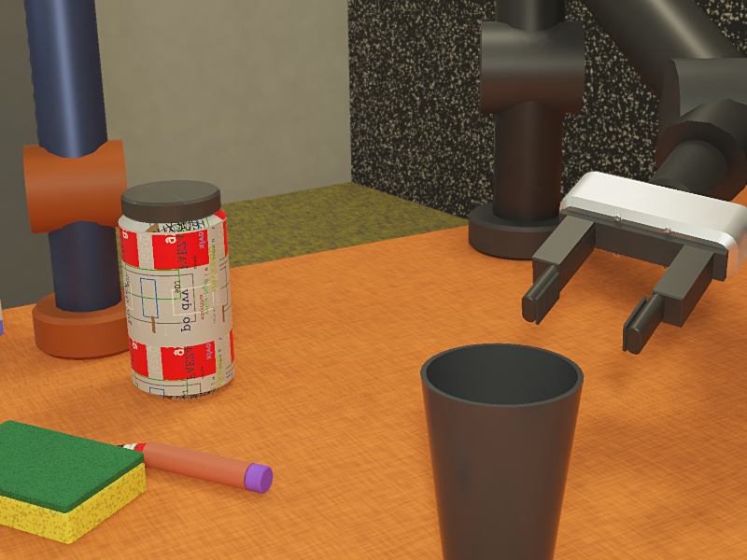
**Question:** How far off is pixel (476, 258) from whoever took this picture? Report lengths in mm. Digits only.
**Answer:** 1152

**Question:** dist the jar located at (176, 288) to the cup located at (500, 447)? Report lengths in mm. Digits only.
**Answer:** 326

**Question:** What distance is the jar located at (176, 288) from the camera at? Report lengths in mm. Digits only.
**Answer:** 802

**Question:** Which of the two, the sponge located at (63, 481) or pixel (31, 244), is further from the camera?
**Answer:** pixel (31, 244)

